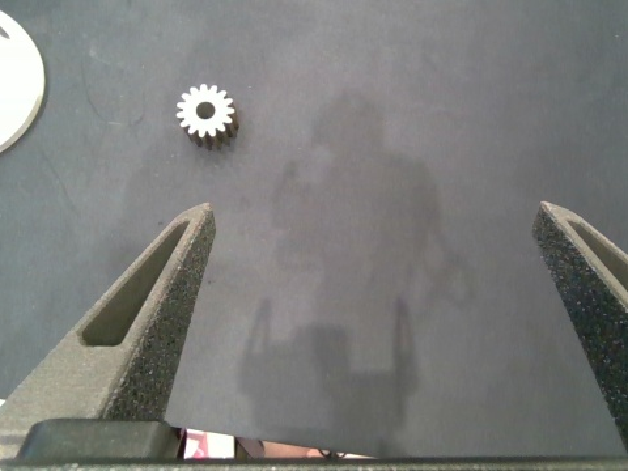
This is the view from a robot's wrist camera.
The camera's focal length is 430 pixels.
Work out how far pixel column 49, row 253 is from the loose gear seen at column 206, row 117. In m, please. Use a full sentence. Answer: In the real scene, pixel column 49, row 253 and the loose gear seen at column 206, row 117 are separated by 0.156 m, point to point.
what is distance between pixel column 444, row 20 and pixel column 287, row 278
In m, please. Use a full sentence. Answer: The real-world distance between pixel column 444, row 20 and pixel column 287, row 278 is approximately 0.264 m.
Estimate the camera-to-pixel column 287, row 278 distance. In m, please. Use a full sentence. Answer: The camera sees pixel column 287, row 278 at a depth of 0.328 m.
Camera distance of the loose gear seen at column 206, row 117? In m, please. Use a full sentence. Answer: The loose gear seen at column 206, row 117 sits 0.333 m from the camera.
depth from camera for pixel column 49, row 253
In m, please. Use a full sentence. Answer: Along the camera's viewing axis, pixel column 49, row 253 is 0.327 m out.
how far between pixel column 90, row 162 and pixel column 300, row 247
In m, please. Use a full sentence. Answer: The vector from pixel column 90, row 162 to pixel column 300, row 247 has a length of 0.176 m.
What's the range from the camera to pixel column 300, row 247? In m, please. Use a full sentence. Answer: In this image, the depth of pixel column 300, row 247 is roughly 0.332 m.
